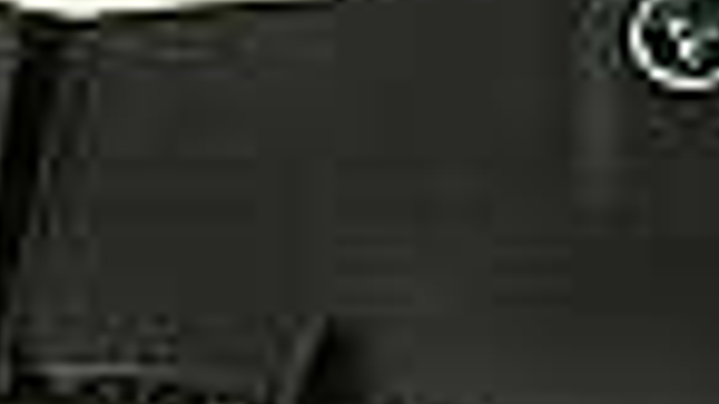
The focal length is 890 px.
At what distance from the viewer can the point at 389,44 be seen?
0.46 meters

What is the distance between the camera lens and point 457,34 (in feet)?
1.49

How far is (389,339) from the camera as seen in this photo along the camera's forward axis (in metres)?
0.41

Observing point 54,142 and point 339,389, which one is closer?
point 339,389

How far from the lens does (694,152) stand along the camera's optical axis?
41.8cm

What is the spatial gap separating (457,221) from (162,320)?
0.554 ft

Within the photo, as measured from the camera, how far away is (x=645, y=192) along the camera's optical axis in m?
0.42

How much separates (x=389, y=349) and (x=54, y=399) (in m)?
0.15

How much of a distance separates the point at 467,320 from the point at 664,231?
96mm

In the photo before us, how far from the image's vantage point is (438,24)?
45.9 cm

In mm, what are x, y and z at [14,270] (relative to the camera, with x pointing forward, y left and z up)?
(499, 198, -39)

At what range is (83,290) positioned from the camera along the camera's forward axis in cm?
49.4

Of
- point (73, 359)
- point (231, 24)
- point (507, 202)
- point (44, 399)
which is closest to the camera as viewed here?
point (44, 399)

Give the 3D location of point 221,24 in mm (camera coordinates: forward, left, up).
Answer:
(547, 83, 106)

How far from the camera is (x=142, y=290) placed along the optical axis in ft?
1.59

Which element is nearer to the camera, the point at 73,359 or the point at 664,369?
the point at 664,369

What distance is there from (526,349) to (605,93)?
126mm

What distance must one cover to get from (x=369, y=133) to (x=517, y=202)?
0.08m

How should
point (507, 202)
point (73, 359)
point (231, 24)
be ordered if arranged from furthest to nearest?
point (231, 24)
point (73, 359)
point (507, 202)

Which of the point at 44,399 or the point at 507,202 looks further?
the point at 507,202

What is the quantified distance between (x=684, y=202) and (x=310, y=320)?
177mm

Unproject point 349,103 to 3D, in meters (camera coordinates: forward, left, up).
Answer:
(0.454, 0.006, 0.048)

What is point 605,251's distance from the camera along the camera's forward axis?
1.356 ft
